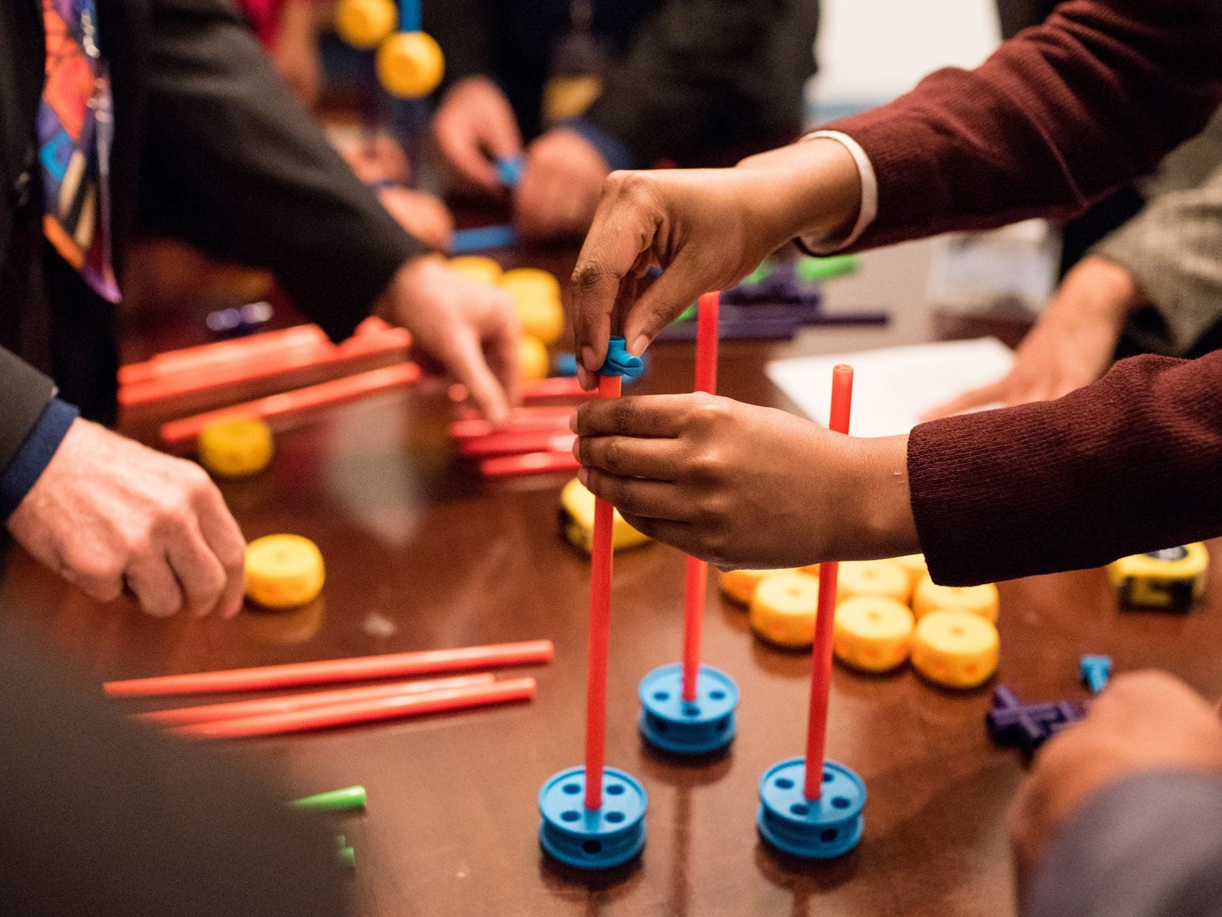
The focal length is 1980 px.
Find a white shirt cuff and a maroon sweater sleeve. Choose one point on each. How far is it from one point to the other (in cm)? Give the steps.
White shirt cuff: pixel (863, 196), depth ≈ 94.8 cm
Maroon sweater sleeve: pixel (1126, 462), depth ≈ 79.7 cm
Gap across the image ≈ 15.5 cm
Depth gap = 94.8 − 79.7 = 15.1 cm
Straight-line distance = √(gap across the image² + depth gap²) = √(15.5² + 15.1²) = 21.6 cm
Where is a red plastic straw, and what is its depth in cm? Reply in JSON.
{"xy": [336, 672], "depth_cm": 96.9}
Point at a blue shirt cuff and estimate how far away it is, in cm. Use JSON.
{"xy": [30, 459], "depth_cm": 94.2}
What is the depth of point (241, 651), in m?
0.997
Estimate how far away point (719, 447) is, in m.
0.796
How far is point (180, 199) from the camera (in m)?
1.295
